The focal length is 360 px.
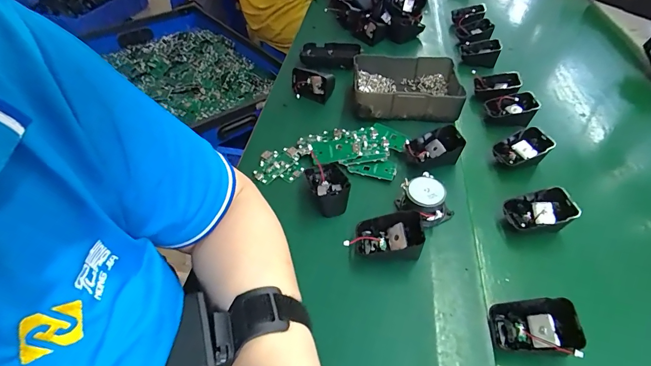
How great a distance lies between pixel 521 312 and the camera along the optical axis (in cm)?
33.3

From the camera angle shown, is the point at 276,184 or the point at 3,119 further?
the point at 276,184

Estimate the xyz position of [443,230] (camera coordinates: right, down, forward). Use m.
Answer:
(0.134, 0.053, 0.404)

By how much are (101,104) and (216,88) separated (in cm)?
85.7

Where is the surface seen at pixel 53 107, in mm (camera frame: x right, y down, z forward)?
(-137, -38, 187)

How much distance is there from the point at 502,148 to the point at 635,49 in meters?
0.62

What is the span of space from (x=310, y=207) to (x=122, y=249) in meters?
0.24

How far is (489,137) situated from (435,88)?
0.404ft

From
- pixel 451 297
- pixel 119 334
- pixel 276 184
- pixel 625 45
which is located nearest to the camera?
pixel 119 334

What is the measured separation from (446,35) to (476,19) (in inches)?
3.10

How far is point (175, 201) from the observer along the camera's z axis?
0.848 ft

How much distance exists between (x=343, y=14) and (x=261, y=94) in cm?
32.5

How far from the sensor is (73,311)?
0.643 feet

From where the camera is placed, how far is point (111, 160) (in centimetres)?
21.9

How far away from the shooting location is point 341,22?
2.548 ft

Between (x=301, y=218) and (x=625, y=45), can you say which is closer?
(x=301, y=218)

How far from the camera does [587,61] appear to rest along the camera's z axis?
3.328 feet

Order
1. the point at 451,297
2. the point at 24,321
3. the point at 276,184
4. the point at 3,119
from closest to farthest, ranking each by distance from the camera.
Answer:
1. the point at 3,119
2. the point at 24,321
3. the point at 451,297
4. the point at 276,184

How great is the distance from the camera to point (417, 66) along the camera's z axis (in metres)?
0.58

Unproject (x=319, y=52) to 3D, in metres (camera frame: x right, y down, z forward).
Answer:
(-0.010, -0.243, 0.662)

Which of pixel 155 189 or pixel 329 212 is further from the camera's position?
pixel 329 212

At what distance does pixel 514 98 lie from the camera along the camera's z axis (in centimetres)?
52.0

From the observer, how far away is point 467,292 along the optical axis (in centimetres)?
35.1
